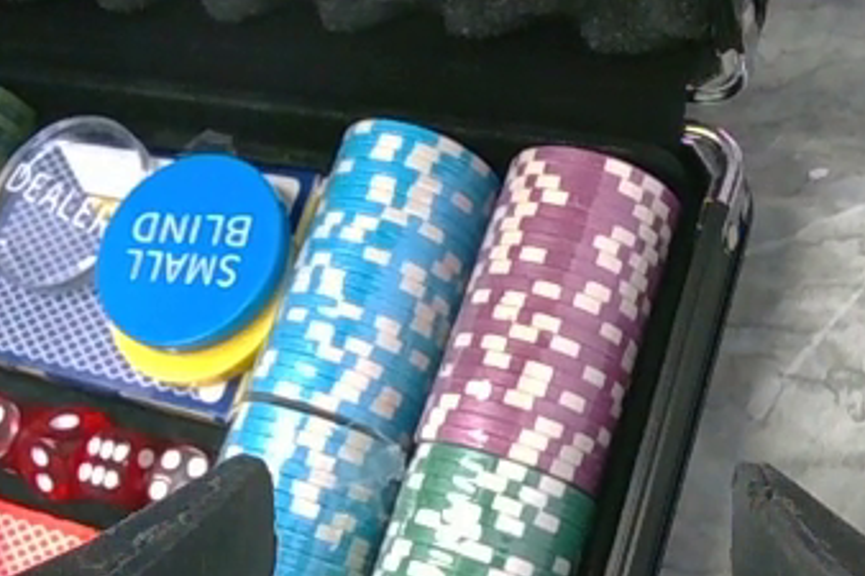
Not the length, the width: how wide is the blue disc @ (190, 254)?
0.050 metres

I'd like the distance from the camera to the yellow disc @ (206, 364).
0.259 metres

